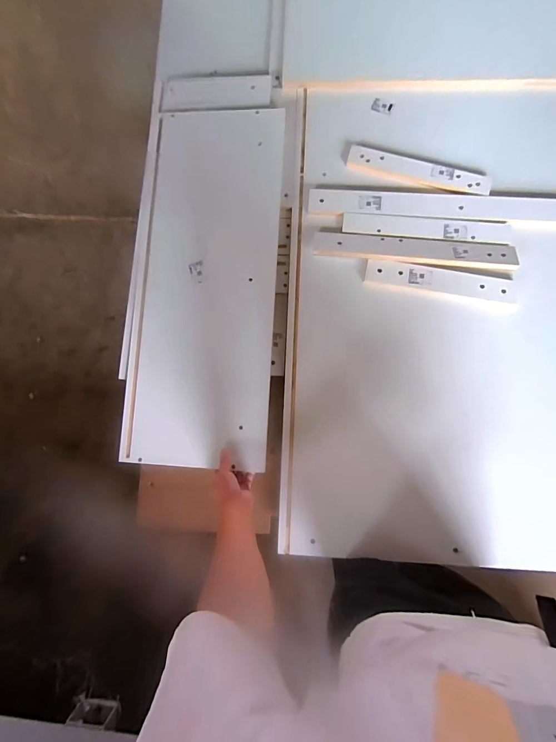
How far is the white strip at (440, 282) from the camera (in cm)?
79.8
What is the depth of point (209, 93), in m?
0.85
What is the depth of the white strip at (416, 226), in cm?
80.8
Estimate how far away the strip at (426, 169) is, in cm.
82.3
